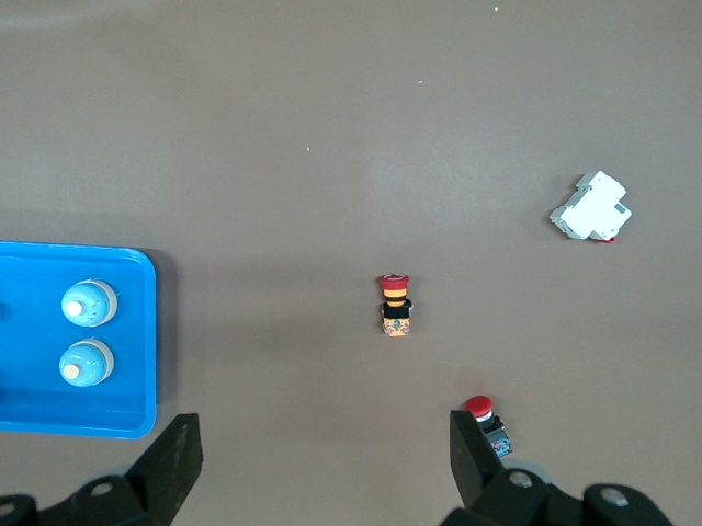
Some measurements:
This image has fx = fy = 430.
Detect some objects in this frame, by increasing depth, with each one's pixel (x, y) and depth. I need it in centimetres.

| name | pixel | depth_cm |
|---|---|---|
| small toy figure | [596, 212] | 51.8 |
| small toy figure | [396, 309] | 54.8 |
| blue bottle | [89, 302] | 55.2 |
| blue bottle | [87, 363] | 56.3 |
| blue plastic tray | [34, 332] | 59.6 |

